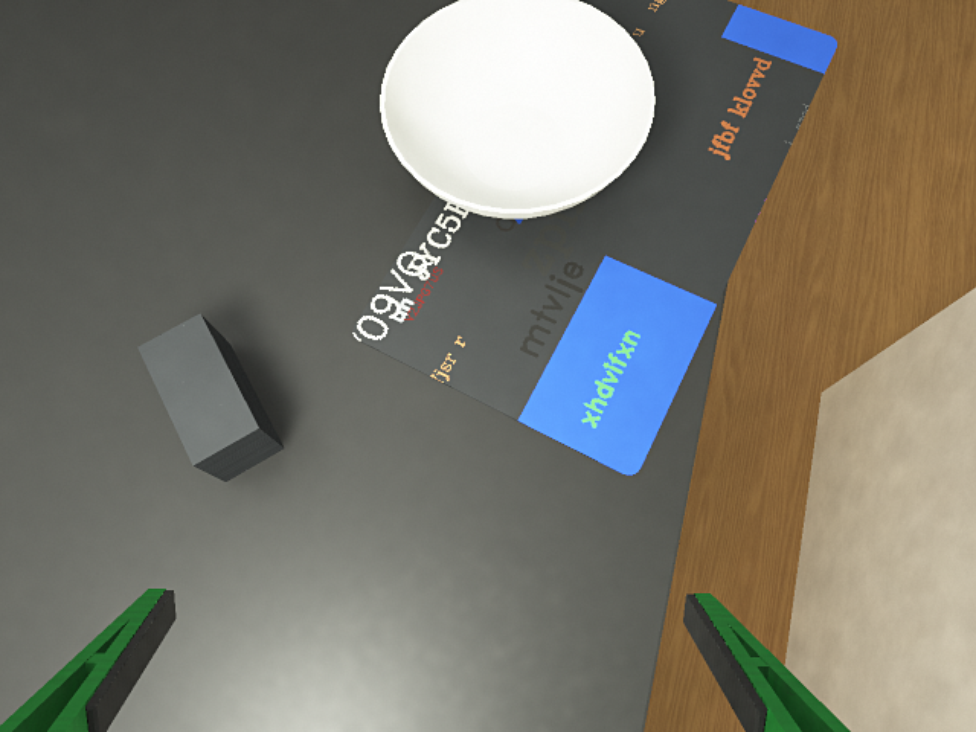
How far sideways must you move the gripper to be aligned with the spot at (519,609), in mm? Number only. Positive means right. 51
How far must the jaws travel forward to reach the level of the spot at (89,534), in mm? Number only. 302
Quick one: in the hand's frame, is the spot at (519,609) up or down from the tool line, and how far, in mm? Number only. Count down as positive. 167
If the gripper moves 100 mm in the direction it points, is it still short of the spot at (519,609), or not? yes
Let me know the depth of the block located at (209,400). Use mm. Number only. 437
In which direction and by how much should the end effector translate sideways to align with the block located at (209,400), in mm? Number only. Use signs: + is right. -140
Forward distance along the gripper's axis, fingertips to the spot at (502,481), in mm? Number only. 302
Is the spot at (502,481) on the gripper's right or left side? right
